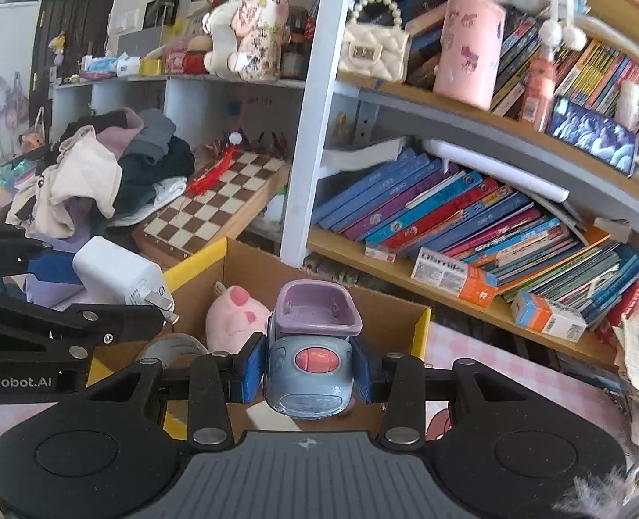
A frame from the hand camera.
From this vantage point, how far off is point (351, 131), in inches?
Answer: That's 27.1 inches.
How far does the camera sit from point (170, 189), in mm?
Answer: Maybe 532 millimeters.
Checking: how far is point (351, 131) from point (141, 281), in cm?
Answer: The distance is about 63.9 centimeters.
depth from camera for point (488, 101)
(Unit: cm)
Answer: Estimated at 37.6 centimeters.
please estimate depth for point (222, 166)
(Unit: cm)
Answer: I'd estimate 56.6 centimeters.
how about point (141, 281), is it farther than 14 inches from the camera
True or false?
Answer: false
